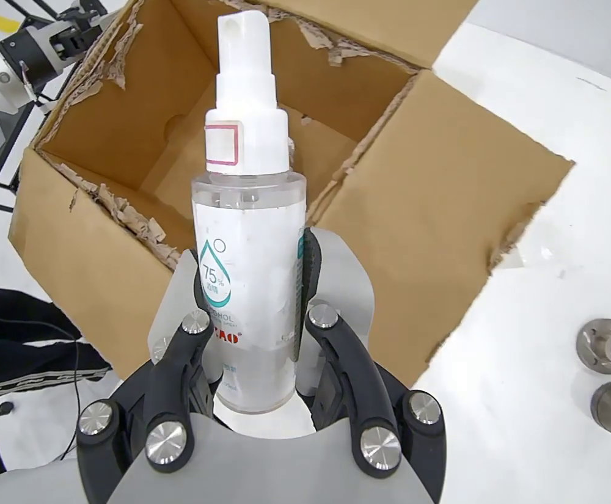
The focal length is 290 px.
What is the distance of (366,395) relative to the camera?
0.070 metres

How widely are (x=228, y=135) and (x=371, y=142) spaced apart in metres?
0.153

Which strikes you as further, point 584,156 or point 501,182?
point 584,156

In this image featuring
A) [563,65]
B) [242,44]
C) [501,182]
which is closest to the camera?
[242,44]

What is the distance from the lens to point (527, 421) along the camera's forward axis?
1.015 ft

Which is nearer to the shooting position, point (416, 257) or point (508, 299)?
point (416, 257)

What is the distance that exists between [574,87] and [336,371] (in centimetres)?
46.2

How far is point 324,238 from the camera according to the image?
0.363 feet

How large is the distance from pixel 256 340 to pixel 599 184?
420 millimetres

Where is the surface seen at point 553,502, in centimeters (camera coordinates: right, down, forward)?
(25.8, 25.9, 29.4)

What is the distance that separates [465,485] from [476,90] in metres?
0.449

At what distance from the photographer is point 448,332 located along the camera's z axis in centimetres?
20.9

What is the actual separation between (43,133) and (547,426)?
60.7 cm

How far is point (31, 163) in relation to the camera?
27.2cm

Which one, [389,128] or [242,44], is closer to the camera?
[242,44]

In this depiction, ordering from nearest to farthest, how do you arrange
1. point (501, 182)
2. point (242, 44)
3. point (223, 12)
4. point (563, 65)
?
point (242, 44) < point (501, 182) < point (223, 12) < point (563, 65)

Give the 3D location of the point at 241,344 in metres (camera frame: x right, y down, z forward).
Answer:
(-0.024, 0.033, 0.103)

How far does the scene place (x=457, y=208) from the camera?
0.206 meters

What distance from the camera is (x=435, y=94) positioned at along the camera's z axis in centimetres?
20.5

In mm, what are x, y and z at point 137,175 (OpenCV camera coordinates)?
(-243, -107, 400)

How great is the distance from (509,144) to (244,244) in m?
0.207

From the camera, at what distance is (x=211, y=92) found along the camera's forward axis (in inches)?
16.28

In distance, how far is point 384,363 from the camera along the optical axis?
0.212m
